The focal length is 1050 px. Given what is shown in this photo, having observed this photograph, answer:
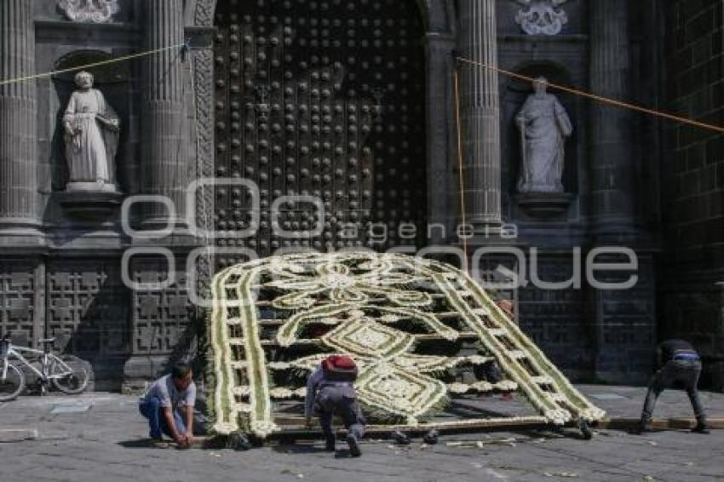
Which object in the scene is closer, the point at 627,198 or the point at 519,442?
the point at 519,442

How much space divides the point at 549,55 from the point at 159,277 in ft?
21.7

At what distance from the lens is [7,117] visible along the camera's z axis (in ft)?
45.5

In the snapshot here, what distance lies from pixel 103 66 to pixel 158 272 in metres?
3.04

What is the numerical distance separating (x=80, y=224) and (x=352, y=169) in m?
4.00

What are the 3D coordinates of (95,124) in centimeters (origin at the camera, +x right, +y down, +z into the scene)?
(-365, -159, 1434)

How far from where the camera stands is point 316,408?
8.85 meters

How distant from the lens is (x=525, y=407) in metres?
11.6

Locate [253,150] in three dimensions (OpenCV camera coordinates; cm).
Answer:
(-159, -133, 1530)

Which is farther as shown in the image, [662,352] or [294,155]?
[294,155]

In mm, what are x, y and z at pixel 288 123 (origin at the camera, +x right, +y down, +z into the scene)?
(-1086, -1738, 15422)

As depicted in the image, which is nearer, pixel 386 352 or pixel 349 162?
pixel 386 352

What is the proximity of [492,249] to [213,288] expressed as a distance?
4781mm

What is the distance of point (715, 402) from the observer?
12.6 meters

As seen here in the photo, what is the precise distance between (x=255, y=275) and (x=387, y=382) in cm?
276

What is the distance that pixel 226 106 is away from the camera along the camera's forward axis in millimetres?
15250

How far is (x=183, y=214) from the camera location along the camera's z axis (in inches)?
568

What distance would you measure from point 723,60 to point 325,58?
562cm

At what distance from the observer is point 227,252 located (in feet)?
49.6

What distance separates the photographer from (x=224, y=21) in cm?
1536

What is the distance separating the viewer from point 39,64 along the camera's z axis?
1441 cm
